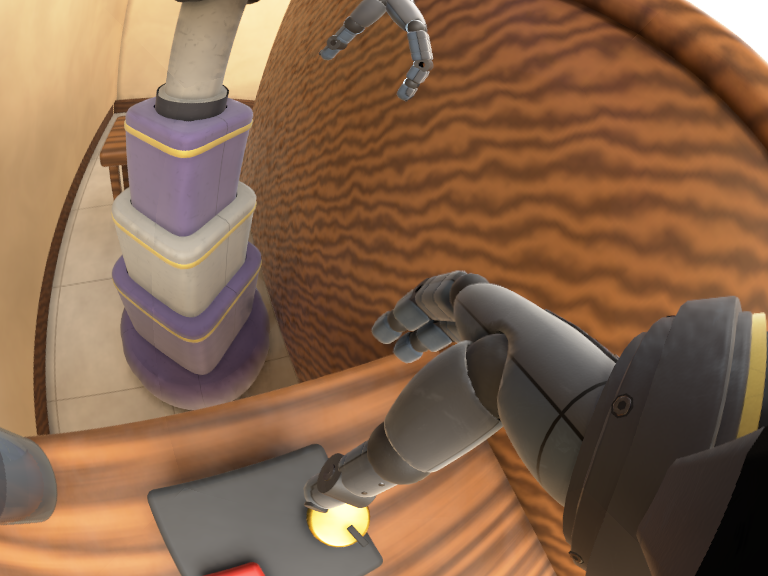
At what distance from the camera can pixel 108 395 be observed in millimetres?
665

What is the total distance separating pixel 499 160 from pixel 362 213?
300mm

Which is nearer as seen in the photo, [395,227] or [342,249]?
[395,227]

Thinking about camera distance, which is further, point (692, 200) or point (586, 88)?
point (586, 88)

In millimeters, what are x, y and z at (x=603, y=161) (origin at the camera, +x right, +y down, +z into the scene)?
(221, -128, 221)

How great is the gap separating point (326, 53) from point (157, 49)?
247.8cm

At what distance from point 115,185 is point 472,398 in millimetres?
1314

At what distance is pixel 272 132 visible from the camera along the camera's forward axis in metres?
0.95

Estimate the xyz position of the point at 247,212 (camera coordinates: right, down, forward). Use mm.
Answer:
(-293, -162, 573)

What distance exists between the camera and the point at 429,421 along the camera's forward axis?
0.07 metres

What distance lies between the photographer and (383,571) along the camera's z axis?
21.6 cm

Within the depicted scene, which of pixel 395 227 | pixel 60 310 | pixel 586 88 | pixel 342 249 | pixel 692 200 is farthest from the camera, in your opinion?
pixel 60 310

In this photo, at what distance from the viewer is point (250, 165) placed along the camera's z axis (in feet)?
4.06

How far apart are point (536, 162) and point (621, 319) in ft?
0.63

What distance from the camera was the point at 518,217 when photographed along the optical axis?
31.3 centimetres

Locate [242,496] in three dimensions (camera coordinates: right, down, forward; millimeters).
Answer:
(-106, 156, 165)

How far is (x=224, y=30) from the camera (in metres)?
0.26

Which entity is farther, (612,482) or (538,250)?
(538,250)

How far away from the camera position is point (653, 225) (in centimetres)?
19.2

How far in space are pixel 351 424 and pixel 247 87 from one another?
277.1 centimetres

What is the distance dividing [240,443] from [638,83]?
1.789ft

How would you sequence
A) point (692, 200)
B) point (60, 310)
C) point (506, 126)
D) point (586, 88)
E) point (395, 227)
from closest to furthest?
point (692, 200) < point (586, 88) < point (506, 126) < point (395, 227) < point (60, 310)

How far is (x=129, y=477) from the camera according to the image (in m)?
0.16
